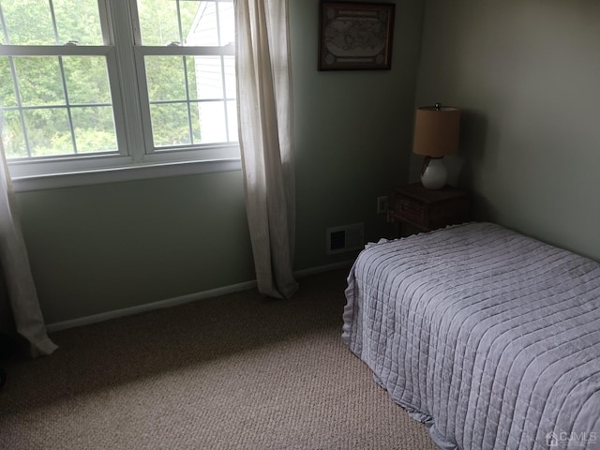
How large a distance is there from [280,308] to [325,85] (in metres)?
1.37

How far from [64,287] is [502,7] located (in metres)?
2.71

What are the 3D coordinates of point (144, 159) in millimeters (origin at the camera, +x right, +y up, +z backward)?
(-845, 355, -2359)

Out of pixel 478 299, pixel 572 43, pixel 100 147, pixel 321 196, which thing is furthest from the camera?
pixel 321 196

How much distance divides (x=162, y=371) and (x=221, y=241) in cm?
84

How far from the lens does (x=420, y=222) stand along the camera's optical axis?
7.97 ft

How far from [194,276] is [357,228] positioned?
3.77ft

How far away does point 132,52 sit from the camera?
2186 mm

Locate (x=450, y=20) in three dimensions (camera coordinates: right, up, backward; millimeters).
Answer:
(874, 1190, -2516)

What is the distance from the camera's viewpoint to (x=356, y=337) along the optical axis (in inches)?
84.6

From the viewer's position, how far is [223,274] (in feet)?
8.90

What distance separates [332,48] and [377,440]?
2058mm

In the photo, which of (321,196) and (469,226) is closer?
(469,226)

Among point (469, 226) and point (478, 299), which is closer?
point (478, 299)

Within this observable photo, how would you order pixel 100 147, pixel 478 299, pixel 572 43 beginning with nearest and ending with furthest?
pixel 478 299
pixel 572 43
pixel 100 147

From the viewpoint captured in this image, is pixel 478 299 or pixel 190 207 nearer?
pixel 478 299

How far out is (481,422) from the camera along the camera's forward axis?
56.4 inches

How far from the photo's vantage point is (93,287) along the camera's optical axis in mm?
2395

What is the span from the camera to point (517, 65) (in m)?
2.18

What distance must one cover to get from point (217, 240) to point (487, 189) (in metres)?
1.60

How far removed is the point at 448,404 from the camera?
1.58m

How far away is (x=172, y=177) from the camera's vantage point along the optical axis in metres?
2.40

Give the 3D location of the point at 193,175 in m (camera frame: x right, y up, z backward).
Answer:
(-0.60, 0.28, -2.45)
